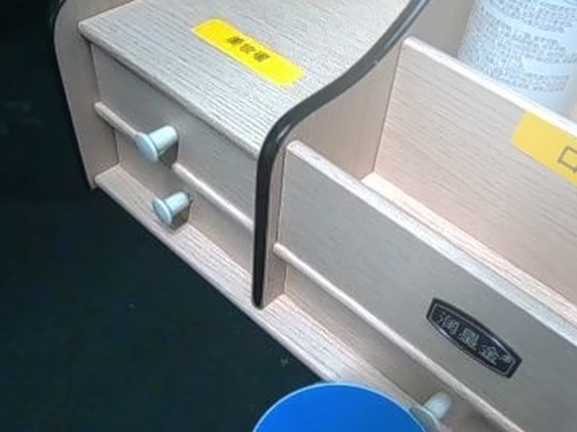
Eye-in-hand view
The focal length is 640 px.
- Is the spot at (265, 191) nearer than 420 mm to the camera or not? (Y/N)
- Y
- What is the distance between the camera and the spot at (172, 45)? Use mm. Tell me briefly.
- 245 mm, roughly.
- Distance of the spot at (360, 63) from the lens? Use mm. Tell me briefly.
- Somewhere near 214 mm.
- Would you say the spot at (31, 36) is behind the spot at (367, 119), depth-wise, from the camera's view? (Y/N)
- Y
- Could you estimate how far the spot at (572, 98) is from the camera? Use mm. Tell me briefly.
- It's 219 mm away.
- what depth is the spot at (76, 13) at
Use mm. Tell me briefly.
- Roughly 249 mm from the viewpoint.
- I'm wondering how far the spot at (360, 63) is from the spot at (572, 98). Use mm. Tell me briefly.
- roughly 75 mm
